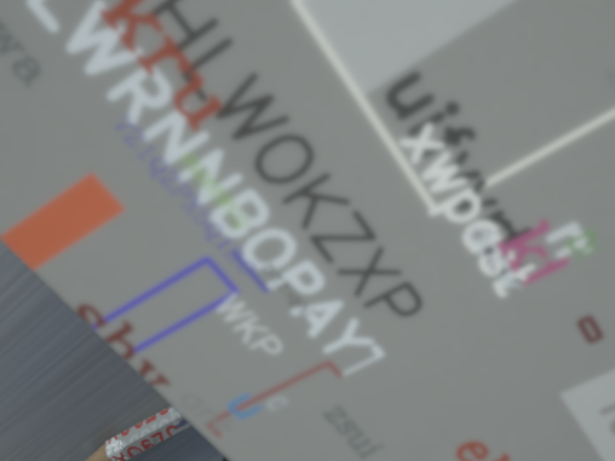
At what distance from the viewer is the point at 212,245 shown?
52mm

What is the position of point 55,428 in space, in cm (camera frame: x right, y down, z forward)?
(-6.3, 4.9, 17.1)

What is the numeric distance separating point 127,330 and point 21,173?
1.5 cm

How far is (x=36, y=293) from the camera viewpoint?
0.493ft

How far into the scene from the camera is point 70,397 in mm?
165

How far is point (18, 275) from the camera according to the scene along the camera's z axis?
0.148m

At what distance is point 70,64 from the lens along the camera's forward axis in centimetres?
4.6

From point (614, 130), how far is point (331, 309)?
2.4 cm

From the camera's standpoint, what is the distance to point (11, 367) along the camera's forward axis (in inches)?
6.34

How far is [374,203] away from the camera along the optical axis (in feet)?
0.164

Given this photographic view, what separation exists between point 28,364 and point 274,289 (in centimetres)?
12.6

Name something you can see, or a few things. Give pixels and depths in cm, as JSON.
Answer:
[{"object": "box", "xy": [360, 209], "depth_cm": 5.0}]

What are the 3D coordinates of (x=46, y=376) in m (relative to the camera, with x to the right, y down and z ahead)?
(-0.062, 0.035, 0.162)

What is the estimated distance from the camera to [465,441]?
0.201ft
